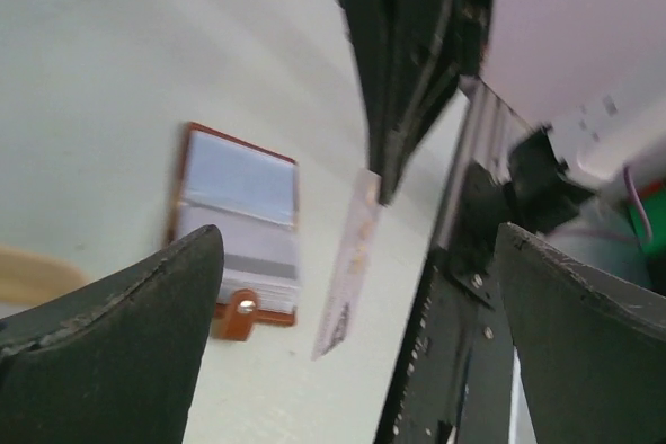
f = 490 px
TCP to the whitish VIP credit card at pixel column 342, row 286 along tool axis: 2.6 cm.
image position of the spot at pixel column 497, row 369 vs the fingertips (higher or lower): Lower.
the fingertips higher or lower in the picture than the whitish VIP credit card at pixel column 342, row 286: Higher.
